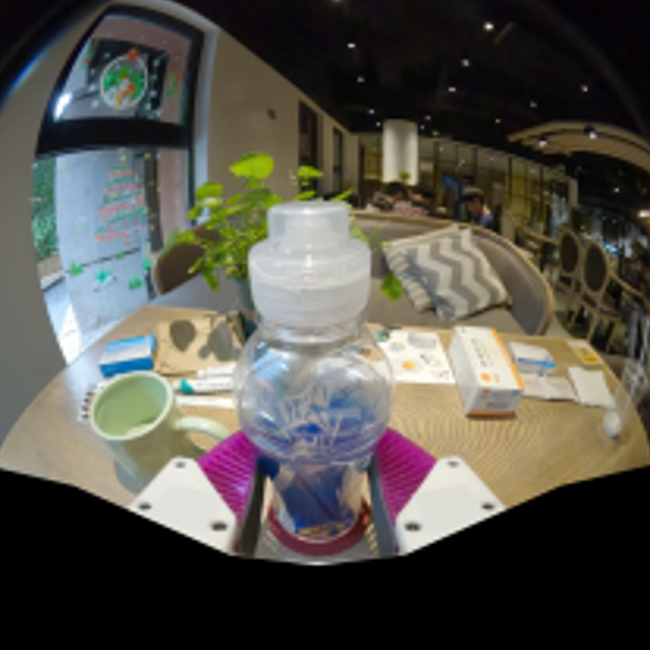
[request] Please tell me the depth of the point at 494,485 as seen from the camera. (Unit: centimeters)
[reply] approximately 21.2 cm
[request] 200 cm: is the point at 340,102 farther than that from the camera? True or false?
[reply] true
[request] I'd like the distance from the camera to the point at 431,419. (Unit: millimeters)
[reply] approximately 313 mm
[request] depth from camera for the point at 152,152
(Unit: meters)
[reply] approximately 1.047 m
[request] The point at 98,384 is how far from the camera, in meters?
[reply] approximately 0.319 m
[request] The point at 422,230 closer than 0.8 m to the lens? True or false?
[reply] false
